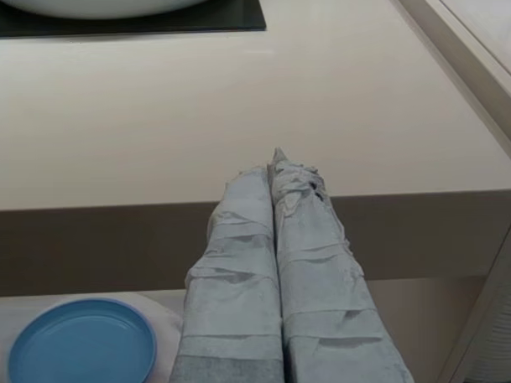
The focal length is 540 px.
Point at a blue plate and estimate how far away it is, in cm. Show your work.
Pixel: (84, 350)
Opposite edges: (8, 359), (154, 359)
Apparent size = 154 - 8 = 146 px
Real size ≈ 19.3 cm
Depth = focal length · real size / apparent size = 540 · 19.3 / 146 = 71.4 cm
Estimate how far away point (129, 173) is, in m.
0.384
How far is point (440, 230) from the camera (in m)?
0.395
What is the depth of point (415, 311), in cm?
59.0
